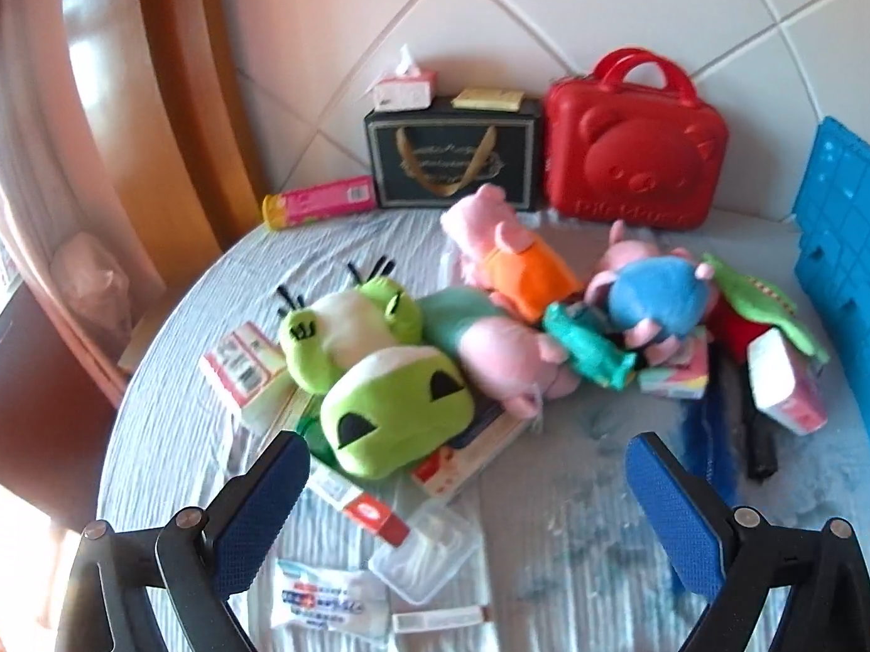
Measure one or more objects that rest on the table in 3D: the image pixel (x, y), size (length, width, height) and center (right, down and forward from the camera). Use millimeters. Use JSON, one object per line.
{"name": "white wet wipe packet", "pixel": [357, 603], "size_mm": [108, 66, 28], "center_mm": [-99, 240, 267]}

